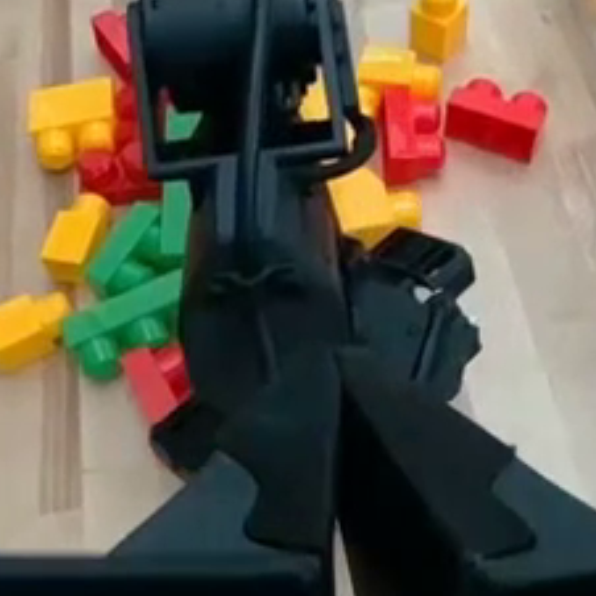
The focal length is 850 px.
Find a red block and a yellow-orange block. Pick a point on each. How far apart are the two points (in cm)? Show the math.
Red block: pixel (497, 125), depth ≈ 57.3 cm
Yellow-orange block: pixel (80, 222), depth ≈ 56.8 cm
Gap across the image ≈ 28.7 cm
Depth gap = 57.3 - 56.8 = 0.5 cm
Distance = sqrt(gap across the image^2 + depth gap^2) = sqrt(28.7^2 + 0.5^2) = 28.7 cm
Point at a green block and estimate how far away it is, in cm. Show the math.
Location: (138, 220)
Opposite edges: (95, 290), (145, 203)
Apparent size = sqrt((145 - 95)^2 + (290 - 203)^2) = 100 px
Real size ≈ 6.7 cm
Distance = focal length * real size / apparent size = 850 * 6.7 / 100 = 57.0 cm
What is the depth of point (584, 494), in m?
0.47
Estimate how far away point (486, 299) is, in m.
0.53
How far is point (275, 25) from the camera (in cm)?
29.7
